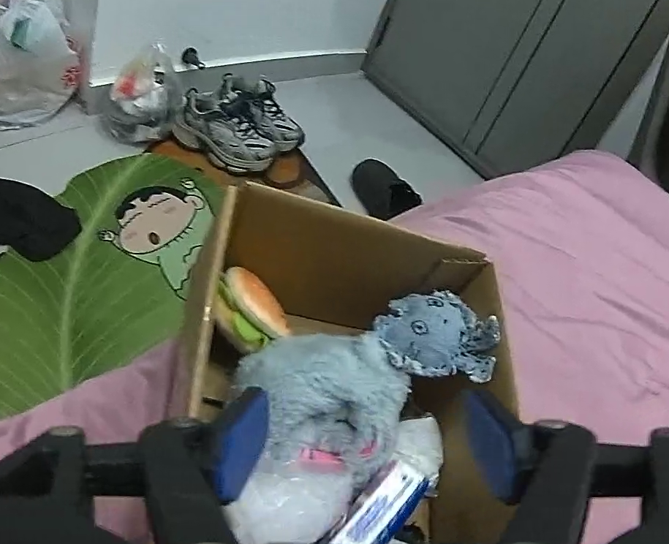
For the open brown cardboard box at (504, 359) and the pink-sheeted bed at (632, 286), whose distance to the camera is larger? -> The pink-sheeted bed.
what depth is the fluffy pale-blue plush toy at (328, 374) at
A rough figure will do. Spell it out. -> Twenty-six centimetres.
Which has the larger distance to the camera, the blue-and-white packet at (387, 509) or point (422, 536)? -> Point (422, 536).
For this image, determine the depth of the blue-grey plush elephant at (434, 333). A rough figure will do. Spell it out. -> Twenty-nine centimetres.
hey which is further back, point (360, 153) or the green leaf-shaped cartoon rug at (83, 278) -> Point (360, 153).
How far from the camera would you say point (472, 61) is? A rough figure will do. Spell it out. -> One hundred forty-three centimetres.
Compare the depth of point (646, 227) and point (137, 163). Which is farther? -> Point (137, 163).
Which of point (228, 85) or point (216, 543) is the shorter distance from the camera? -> Point (216, 543).
